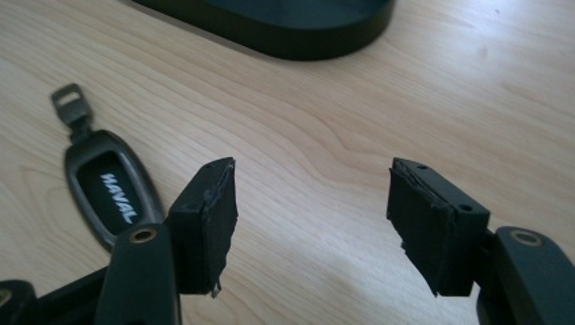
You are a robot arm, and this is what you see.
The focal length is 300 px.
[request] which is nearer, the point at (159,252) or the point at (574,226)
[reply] the point at (159,252)
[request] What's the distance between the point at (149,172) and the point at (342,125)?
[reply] 13 cm
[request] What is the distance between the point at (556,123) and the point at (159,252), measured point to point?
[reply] 25 cm
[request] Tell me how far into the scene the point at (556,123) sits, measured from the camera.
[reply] 19 cm
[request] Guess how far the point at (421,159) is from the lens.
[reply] 19 cm
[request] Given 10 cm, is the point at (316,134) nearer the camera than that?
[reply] no
